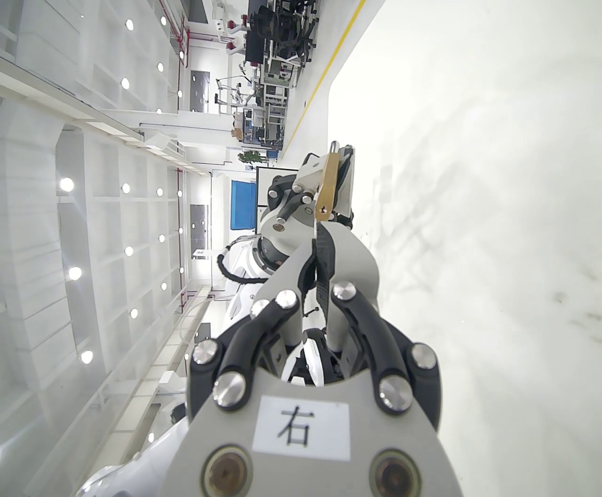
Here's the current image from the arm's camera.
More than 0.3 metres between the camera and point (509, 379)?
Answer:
Nope.
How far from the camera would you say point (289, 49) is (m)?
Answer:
3.874
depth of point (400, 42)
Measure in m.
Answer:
0.272
